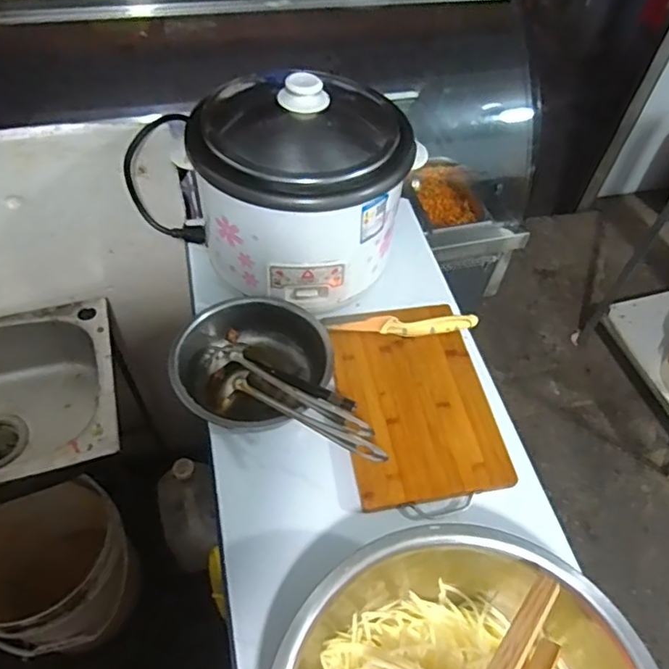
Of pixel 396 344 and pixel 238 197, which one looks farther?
pixel 396 344

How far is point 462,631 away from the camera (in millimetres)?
567

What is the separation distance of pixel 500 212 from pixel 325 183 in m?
0.784

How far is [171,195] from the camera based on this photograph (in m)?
0.960

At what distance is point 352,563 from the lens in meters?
0.552

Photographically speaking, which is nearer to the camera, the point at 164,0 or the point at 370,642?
the point at 370,642

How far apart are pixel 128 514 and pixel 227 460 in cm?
71.4

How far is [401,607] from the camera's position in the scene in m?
0.600

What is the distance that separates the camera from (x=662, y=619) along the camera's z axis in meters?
1.353

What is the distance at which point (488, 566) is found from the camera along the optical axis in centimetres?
61.7

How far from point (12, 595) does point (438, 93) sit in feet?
5.361

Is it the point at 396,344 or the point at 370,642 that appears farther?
the point at 396,344

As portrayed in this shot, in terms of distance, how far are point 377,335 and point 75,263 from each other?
0.570 m

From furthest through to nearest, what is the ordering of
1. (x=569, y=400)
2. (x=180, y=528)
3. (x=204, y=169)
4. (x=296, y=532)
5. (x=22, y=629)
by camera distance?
(x=569, y=400) → (x=180, y=528) → (x=22, y=629) → (x=204, y=169) → (x=296, y=532)

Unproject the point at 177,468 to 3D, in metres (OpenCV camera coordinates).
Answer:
(-0.340, 0.294, 1.265)

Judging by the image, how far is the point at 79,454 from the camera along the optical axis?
2.798 ft

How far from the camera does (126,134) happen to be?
855 mm

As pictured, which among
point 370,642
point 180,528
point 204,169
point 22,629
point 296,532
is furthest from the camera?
point 180,528

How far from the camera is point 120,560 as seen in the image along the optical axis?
112.1 centimetres

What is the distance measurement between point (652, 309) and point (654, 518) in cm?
63.6

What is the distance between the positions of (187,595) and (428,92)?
1.489m

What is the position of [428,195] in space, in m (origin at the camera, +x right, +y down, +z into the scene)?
(0.236, -0.346, 1.430)

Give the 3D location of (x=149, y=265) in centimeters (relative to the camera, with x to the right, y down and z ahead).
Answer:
(-34.3, -12.8, 109.3)
